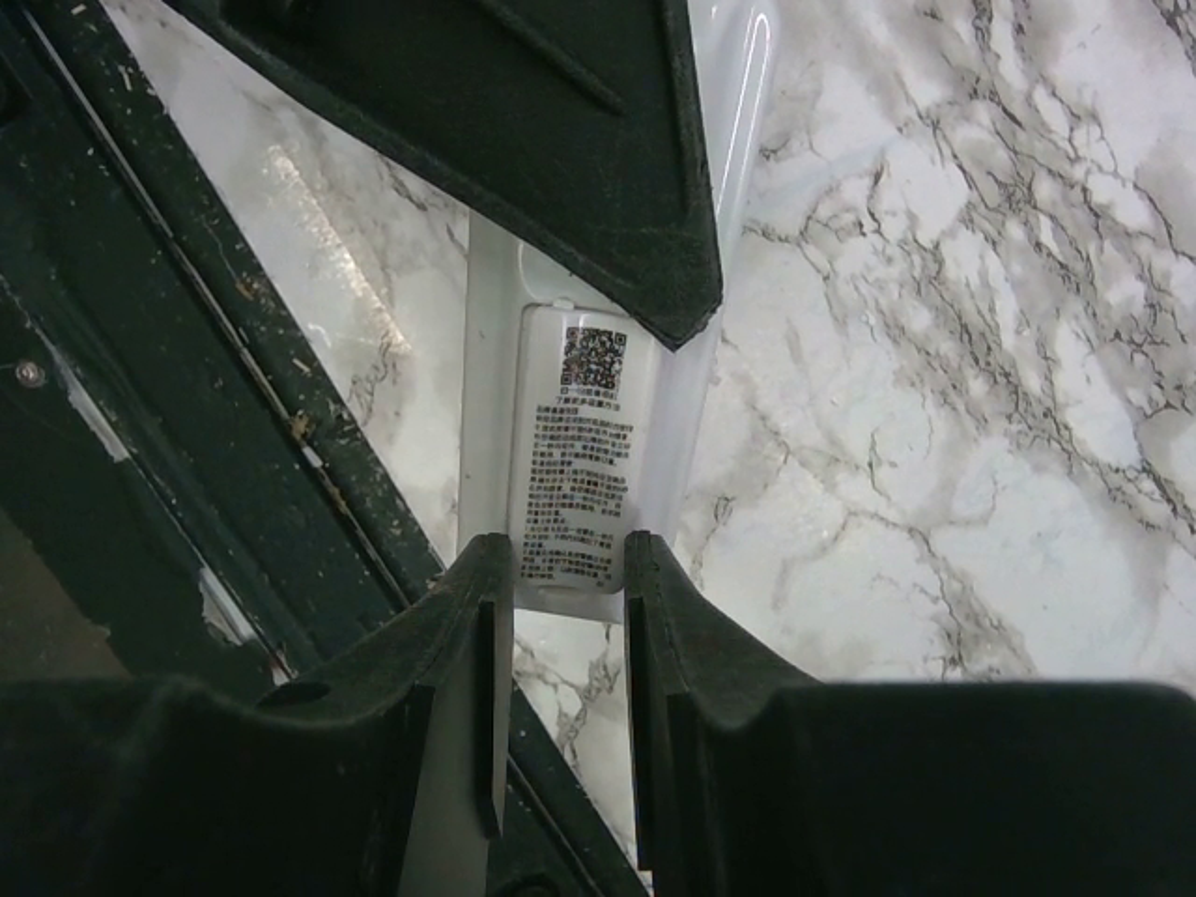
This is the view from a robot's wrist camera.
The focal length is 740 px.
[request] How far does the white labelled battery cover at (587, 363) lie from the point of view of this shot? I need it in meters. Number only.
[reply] 0.135
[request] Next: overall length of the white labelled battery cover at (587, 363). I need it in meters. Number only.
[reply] 0.054
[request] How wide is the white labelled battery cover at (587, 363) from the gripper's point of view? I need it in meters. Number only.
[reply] 0.024
